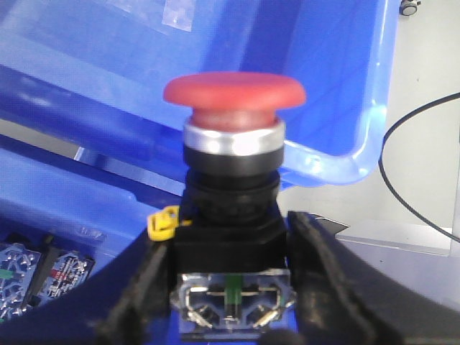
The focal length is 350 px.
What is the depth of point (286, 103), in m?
0.095
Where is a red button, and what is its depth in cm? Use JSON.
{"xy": [228, 100], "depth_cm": 8.6}
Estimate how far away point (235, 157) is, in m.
0.093
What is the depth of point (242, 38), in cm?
37.9
